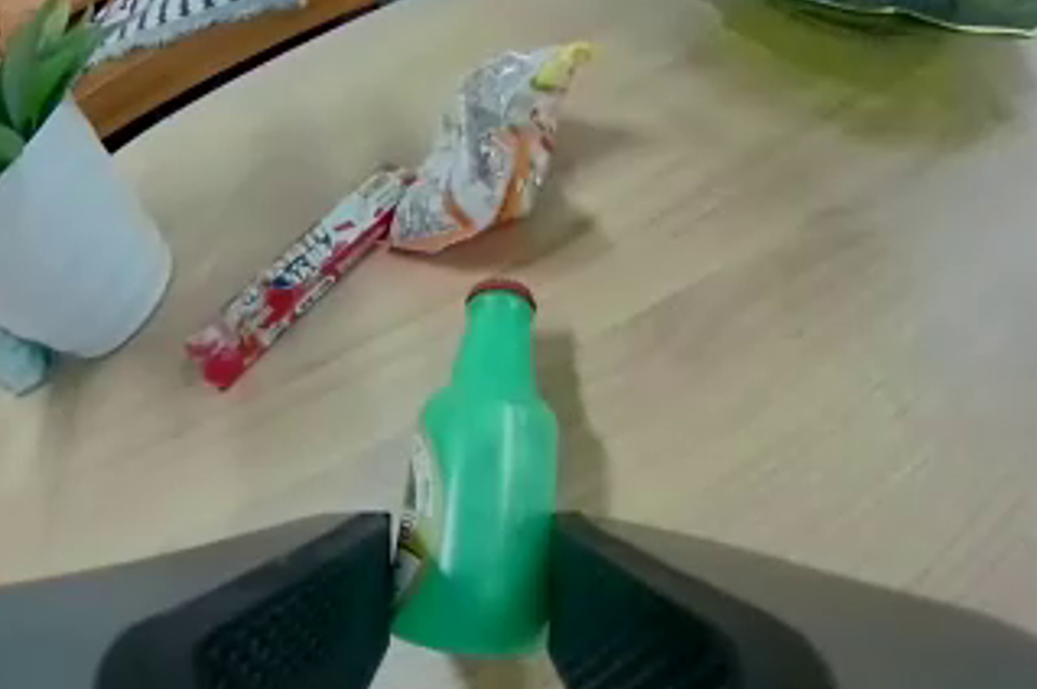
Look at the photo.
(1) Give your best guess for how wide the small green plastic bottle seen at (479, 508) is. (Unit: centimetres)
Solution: 3.3
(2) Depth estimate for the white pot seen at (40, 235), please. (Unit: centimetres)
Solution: 15.4
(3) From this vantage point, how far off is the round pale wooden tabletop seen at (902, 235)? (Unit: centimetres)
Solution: 14.4
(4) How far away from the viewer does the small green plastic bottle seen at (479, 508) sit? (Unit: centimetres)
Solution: 9.9
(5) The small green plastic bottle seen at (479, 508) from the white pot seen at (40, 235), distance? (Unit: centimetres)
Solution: 19.0
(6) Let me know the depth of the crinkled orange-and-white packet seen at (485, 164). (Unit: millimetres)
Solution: 164
